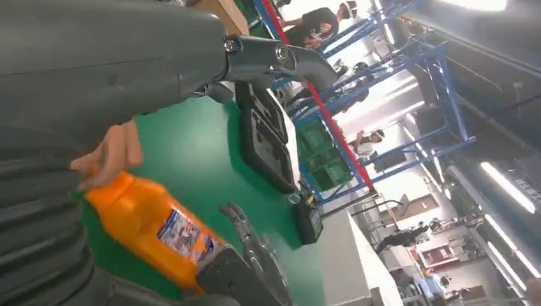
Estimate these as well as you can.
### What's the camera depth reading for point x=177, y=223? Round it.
34cm, roughly.

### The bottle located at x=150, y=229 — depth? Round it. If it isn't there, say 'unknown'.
Roughly 31cm.

